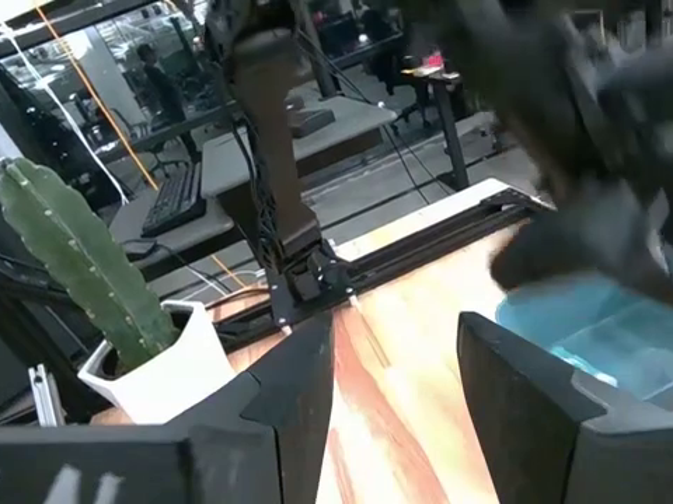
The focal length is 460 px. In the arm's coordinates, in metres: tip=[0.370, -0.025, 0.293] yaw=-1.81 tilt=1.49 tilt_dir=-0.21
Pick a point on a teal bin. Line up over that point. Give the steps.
Teal bin: at (654, 349)
Spot straight below the gripper: below the image
Error right in the image ≈ 0.190 m
Error up in the image ≈ 0.263 m
Image right, in the arm's axes = (cos(yaw), sin(yaw)) = (cos(-1.81), sin(-1.81)) = (-0.237, -0.972)
Image up, in the arm's axes = (-sin(yaw), cos(yaw)) = (0.972, -0.237)
Move = error right * image right + error up * image up = 0.190 * (-0.237, -0.972) + 0.263 * (0.972, -0.237) = (0.211, -0.247) m
Target = tip + move = (0.370, -0.025) + (0.211, -0.247) = (0.581, -0.272) m
Length of the move = sqrt(0.211^2 + (-0.247)^2) = 0.325 m
Lined up before moving (within 0.02 m)? 0.325 >= 0.02, so no
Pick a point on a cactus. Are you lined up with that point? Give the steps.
Cactus: at (65, 235)
Spot straight below the gripper: below the image
Error right in the image ≈ -0.313 m
Error up in the image ≈ 0.304 m
Image right, in the arm's axes = (cos(yaw), sin(yaw)) = (cos(-1.81), sin(-1.81)) = (-0.237, -0.972)
Image up, in the arm's axes = (-sin(yaw), cos(yaw)) = (0.972, -0.237)
Move = error right * image right + error up * image up = -0.313 * (-0.237, -0.972) + 0.304 * (0.972, -0.237) = (0.370, 0.232) m
Target = tip + move = (0.370, -0.025) + (0.370, 0.232) = (0.740, 0.207) m
Length of the move = sqrt(0.370^2 + 0.232^2) = 0.437 m
Lined up (within 0.02 m)? 0.437 >= 0.02, so no
